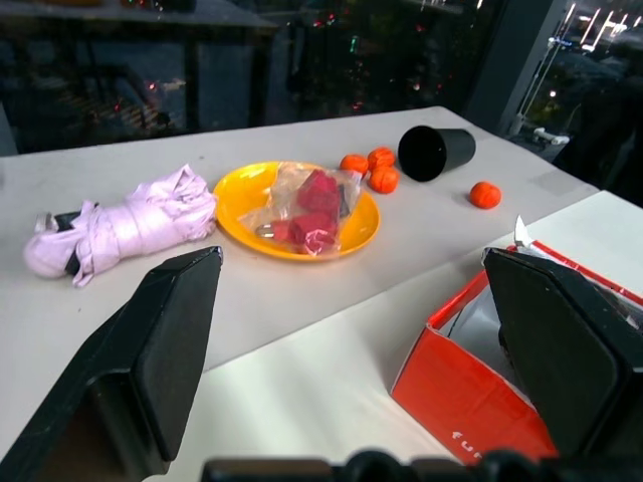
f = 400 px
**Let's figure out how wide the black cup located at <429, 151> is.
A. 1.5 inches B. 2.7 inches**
B. 2.7 inches

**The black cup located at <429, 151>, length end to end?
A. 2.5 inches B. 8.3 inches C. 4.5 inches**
C. 4.5 inches

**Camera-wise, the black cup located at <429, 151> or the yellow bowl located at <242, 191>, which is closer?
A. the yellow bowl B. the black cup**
A. the yellow bowl

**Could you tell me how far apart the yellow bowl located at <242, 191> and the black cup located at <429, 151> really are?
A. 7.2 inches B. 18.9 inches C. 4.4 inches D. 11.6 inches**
D. 11.6 inches

